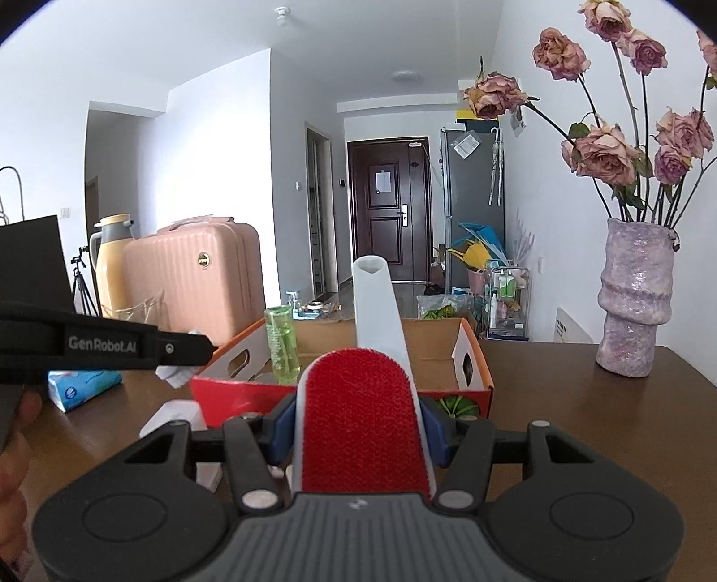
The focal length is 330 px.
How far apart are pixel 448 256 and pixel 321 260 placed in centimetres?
164.5

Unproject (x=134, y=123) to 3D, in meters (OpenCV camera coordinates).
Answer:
(-2.721, -2.415, 2.792)

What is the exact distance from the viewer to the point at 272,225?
2.782m

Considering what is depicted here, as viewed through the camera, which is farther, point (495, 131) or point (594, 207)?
point (495, 131)

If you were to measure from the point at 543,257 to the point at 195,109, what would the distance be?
11.114 ft

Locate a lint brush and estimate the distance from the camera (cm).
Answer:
(363, 417), 11.9 cm

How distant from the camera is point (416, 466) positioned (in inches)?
4.11

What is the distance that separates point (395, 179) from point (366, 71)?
5.722 feet

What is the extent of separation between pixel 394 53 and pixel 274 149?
62.86 inches

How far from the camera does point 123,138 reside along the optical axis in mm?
2883

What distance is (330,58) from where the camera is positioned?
2.592 m

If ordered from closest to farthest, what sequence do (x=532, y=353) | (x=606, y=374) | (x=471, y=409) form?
(x=471, y=409)
(x=606, y=374)
(x=532, y=353)

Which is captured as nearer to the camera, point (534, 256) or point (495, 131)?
point (534, 256)

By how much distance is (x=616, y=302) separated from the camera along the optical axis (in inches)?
15.57

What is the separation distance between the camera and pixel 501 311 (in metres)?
1.936

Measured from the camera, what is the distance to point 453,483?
63 mm

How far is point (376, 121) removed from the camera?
13.759 feet

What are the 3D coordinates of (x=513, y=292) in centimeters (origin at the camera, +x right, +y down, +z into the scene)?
(89.4, -18.0, 179.2)
